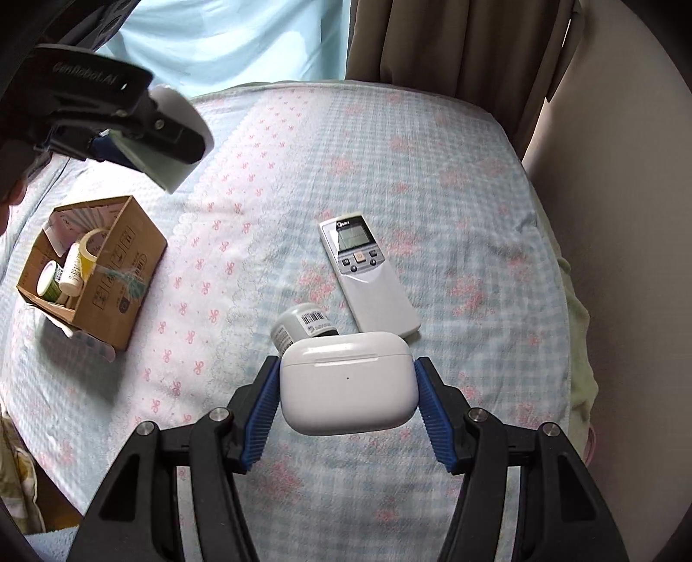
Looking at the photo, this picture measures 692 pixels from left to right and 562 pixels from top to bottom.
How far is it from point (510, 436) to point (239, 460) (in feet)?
0.291

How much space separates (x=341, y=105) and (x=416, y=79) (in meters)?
0.235

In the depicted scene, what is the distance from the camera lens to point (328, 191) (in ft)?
1.107

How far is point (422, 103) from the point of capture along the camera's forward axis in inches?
16.95

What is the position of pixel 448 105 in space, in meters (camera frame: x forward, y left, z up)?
(0.439, -0.210, 0.384)

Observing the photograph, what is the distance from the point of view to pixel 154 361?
24.6cm

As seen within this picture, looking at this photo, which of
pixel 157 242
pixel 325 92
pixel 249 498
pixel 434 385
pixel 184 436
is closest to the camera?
pixel 184 436

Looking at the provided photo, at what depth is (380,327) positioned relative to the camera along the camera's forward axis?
0.260 meters

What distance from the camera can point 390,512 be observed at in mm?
189

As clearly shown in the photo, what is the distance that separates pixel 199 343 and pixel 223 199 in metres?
0.201

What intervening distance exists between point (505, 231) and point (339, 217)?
22.8 cm

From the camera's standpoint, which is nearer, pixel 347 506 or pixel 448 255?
pixel 347 506

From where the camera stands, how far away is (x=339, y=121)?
0.399 metres

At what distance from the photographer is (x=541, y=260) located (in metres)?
0.297

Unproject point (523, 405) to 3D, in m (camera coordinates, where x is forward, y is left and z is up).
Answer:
(0.224, -0.191, -0.129)

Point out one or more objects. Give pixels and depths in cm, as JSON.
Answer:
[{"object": "white earbud case", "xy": [348, 383], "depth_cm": 10.7}, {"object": "remote", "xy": [367, 277], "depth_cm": 27.9}, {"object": "cardboard box", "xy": [123, 277], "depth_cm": 22.6}, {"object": "bedspread", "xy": [454, 182], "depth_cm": 35.0}]

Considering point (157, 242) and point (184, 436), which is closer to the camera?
point (184, 436)

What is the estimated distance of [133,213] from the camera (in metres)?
0.218
